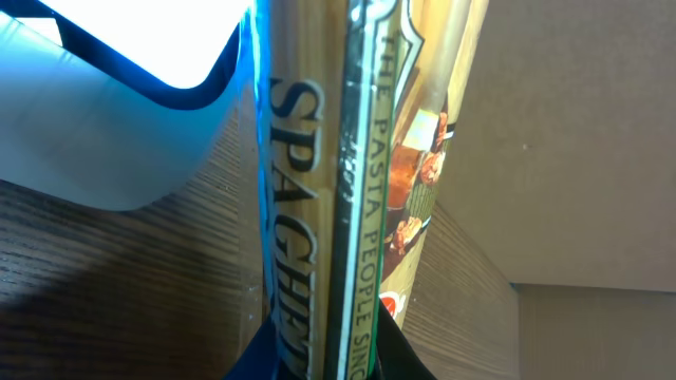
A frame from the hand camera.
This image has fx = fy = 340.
Which of the spot at (x=19, y=124) and the spot at (x=609, y=80) is at the greater distance from the camera? Answer: the spot at (x=609, y=80)
So is the spot at (x=603, y=42) further from the camera than 0.3 metres, would you say? Answer yes or no. Answer: no
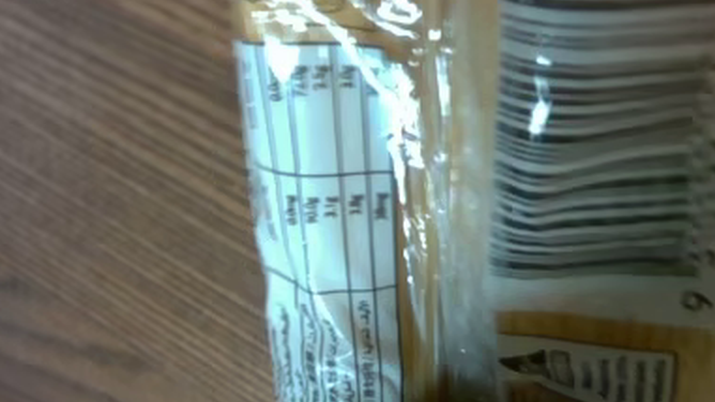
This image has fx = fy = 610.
Which of the spot at (x=231, y=278) and the spot at (x=667, y=220) is at the greater distance from the camera? Answer: the spot at (x=231, y=278)
So is the spot at (x=447, y=49) further from the camera than 0.2 metres, would you say? Answer yes or no. Answer: no
